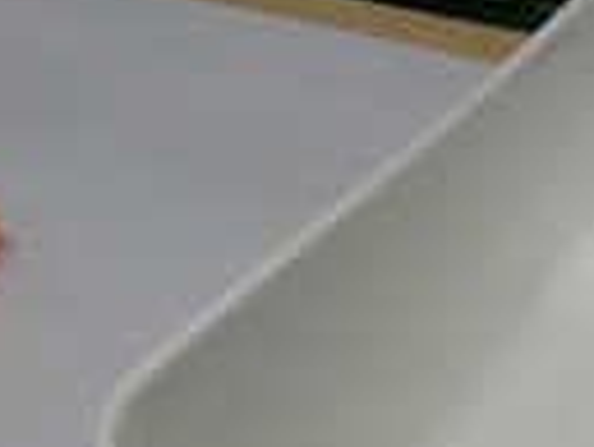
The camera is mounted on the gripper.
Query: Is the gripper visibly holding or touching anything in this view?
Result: No gripper is clearly visible, so nothing can be seen being held or touched.
Query: What is the depth value of the white bin at (x=338, y=264), in inches? Leave out the unit.
Result: 6.9
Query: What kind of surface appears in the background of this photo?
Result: It is a plain, flat, greyish surface with a tan, wood-coloured edge.
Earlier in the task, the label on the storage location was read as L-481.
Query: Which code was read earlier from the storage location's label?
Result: L-481
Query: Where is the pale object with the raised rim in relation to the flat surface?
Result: It is in front of the flat surface and covers part of it from view.
